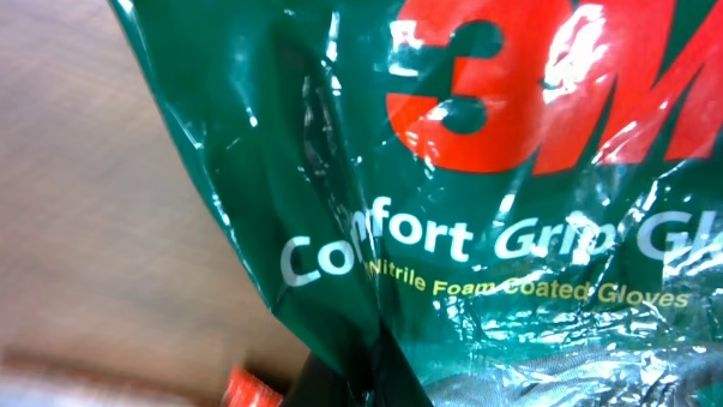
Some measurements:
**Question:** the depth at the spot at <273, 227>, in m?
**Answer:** 0.084 m from the camera.

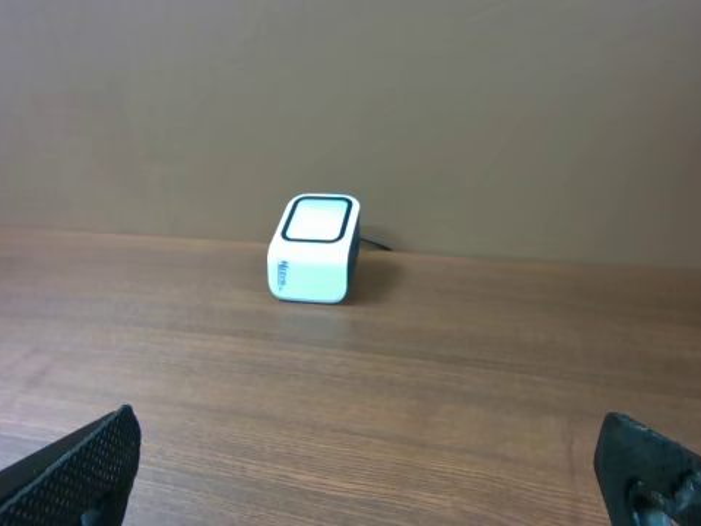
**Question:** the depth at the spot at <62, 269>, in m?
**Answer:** 0.634 m from the camera.

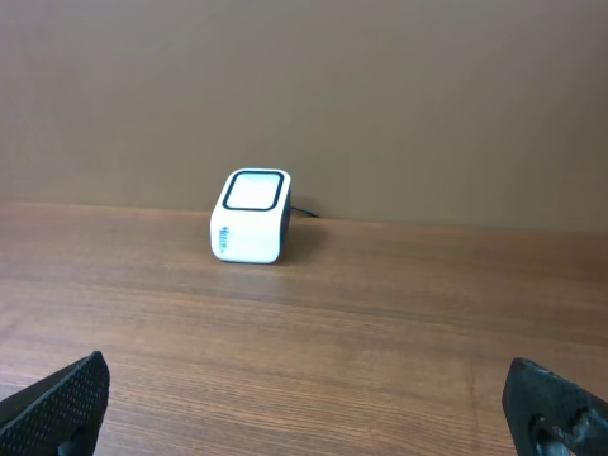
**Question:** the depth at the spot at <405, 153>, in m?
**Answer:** 0.578 m from the camera.

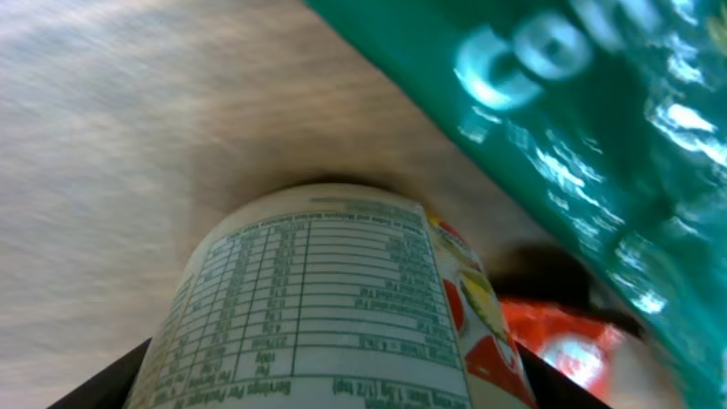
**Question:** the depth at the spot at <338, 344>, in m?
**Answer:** 0.059 m from the camera.

